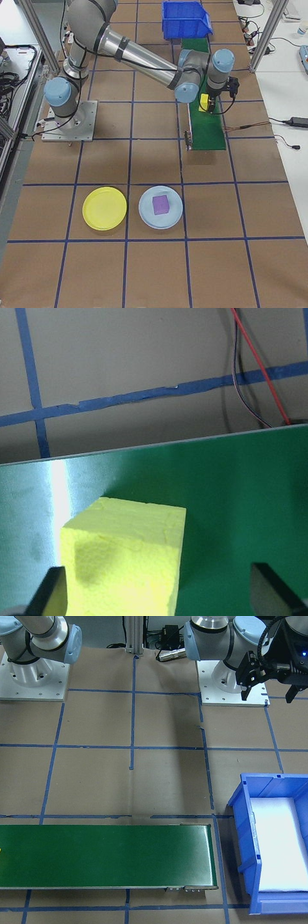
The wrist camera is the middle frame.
What's the distance from my viewpoint to the block at x=125, y=560? Answer: 0.152 m.
Is the surface at x=6, y=349 at a shallower depth than the surface at x=197, y=569? (yes/no) Answer: No.
Please give distance of the surface at x=6, y=349 from the block at x=125, y=560. Answer: 0.236 m.
What's the camera depth reading for the surface at x=114, y=350? Answer: 0.261 m.
The surface at x=211, y=517 — depth? Answer: 0.193 m.
